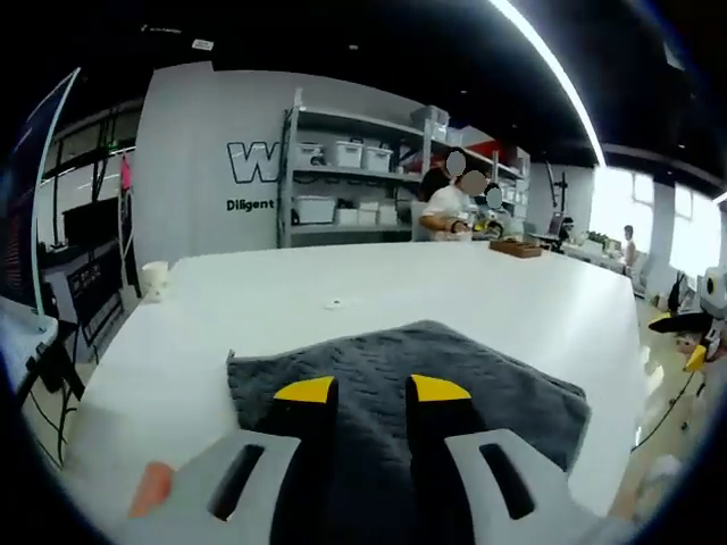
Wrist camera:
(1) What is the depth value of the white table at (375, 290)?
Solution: About 59.3 cm.
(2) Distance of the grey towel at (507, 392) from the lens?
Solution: About 23.4 cm.
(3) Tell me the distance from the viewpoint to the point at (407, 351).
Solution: About 32.0 cm.
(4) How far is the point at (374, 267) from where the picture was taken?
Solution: About 78.9 cm.
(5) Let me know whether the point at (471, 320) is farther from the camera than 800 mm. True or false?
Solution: False.
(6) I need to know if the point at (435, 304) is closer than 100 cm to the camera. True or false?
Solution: True.
